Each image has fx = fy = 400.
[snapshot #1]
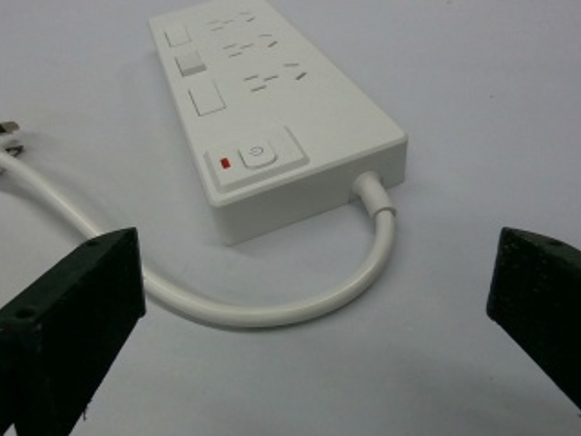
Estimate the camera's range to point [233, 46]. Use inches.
9.4 inches
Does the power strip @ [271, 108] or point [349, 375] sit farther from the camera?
the power strip @ [271, 108]
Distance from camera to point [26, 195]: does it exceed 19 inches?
no
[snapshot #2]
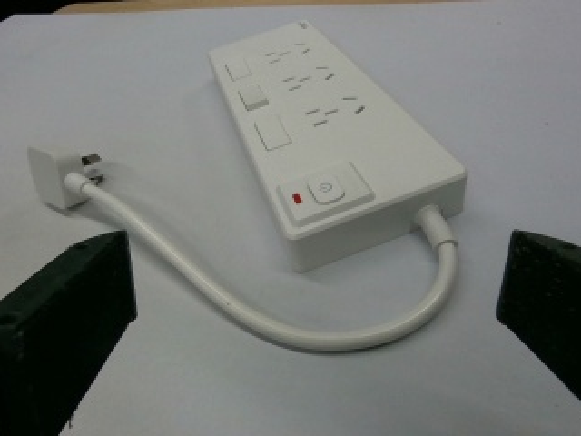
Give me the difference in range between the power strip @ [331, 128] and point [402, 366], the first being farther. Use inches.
2.5 inches
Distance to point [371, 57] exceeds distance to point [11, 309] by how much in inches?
9.7 inches
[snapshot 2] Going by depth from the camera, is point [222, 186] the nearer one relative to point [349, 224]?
no
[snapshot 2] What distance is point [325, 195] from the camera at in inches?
6.9 inches
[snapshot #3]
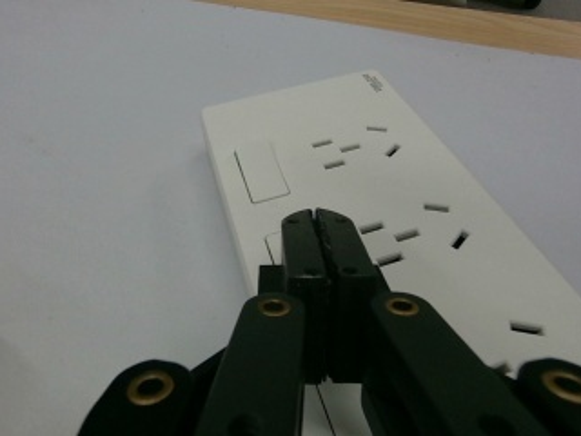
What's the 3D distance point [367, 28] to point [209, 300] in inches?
8.4 inches
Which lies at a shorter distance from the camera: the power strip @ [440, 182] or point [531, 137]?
the power strip @ [440, 182]
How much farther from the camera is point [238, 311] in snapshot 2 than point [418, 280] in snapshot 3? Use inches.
2.1 inches
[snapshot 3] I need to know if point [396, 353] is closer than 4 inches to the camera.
yes
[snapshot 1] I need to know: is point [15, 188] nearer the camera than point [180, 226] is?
no
